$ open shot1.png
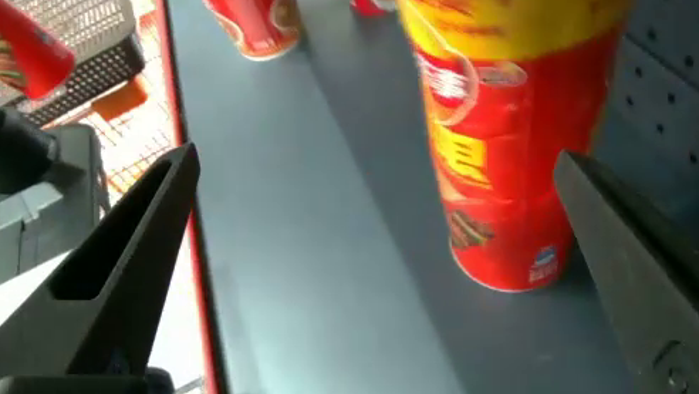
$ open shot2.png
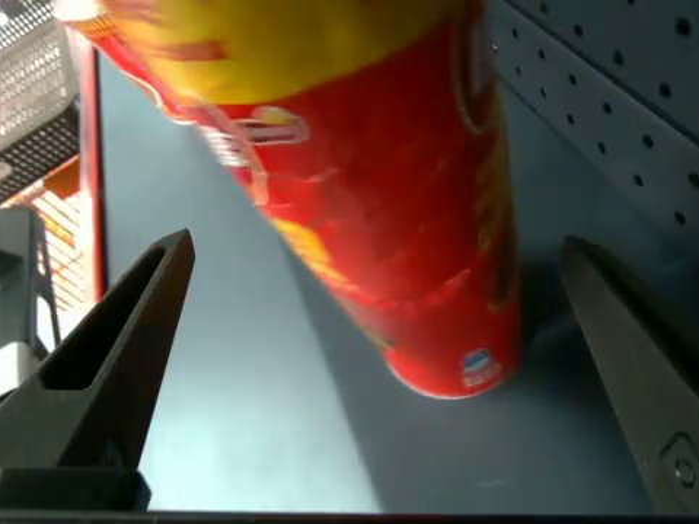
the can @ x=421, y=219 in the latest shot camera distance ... 10.1 centimeters
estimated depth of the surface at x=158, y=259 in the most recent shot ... 10.9 centimeters
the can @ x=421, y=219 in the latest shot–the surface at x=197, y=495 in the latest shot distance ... 20.2 centimeters
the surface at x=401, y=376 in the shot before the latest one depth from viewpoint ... 25.9 centimeters
